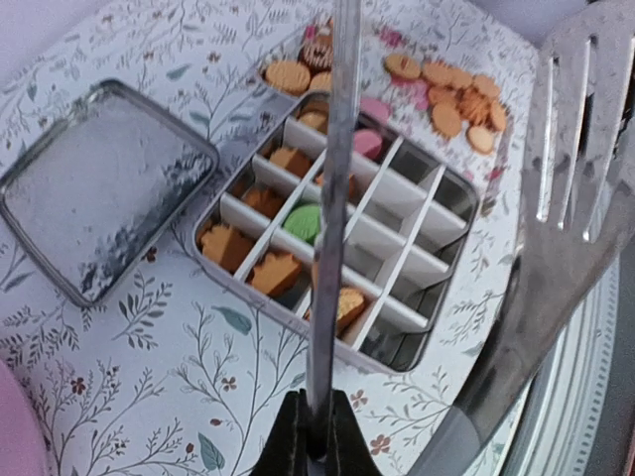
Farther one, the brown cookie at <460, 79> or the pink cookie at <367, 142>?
the brown cookie
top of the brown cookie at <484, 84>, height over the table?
2.9 centimeters
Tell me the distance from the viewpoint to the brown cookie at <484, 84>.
37.9 centimeters
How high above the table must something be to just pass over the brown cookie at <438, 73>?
1.8 centimeters
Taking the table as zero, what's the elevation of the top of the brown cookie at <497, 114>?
2.1 centimeters
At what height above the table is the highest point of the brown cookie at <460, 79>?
2.2 centimeters
